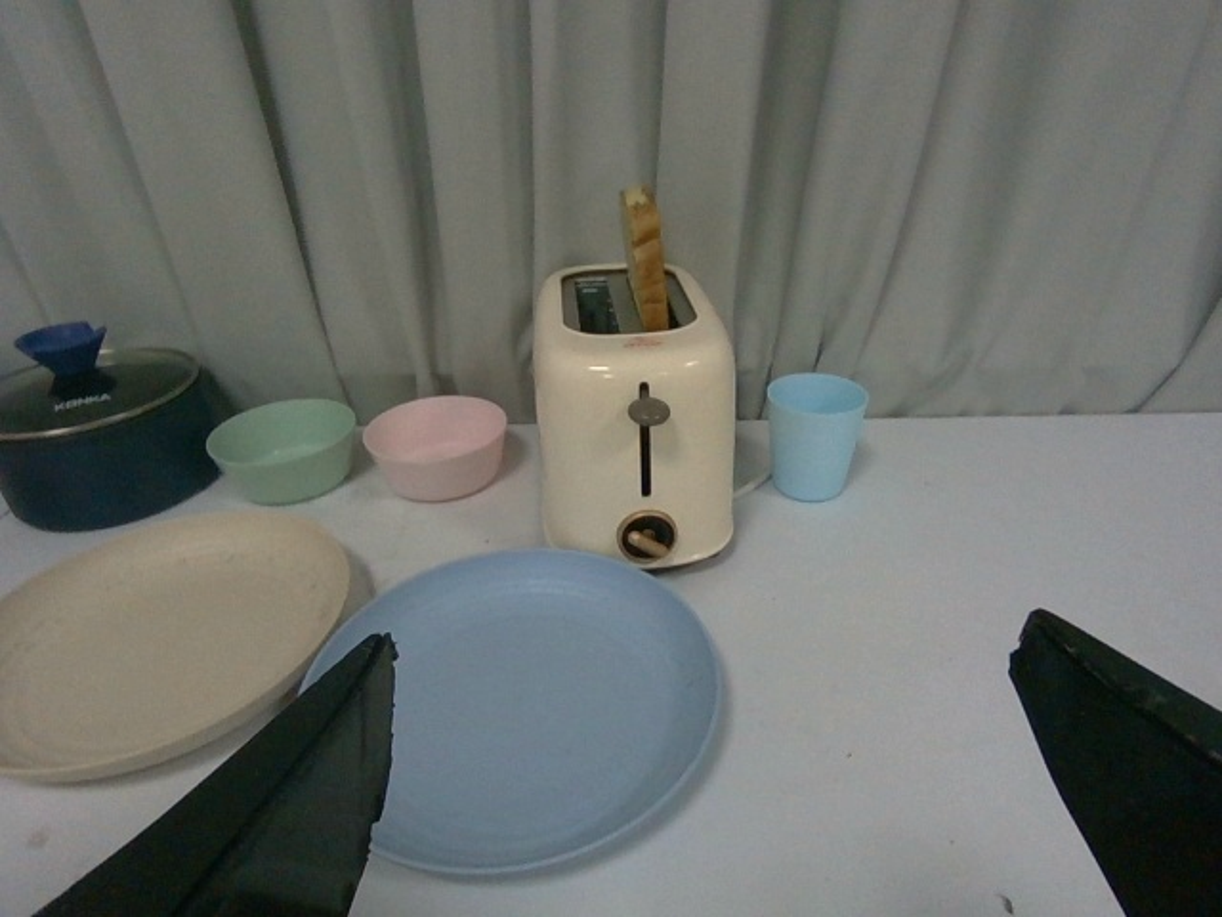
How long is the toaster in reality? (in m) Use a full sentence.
Measured end to end, the toaster is approximately 0.181 m.
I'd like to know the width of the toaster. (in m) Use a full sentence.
The toaster has a width of 0.125 m.
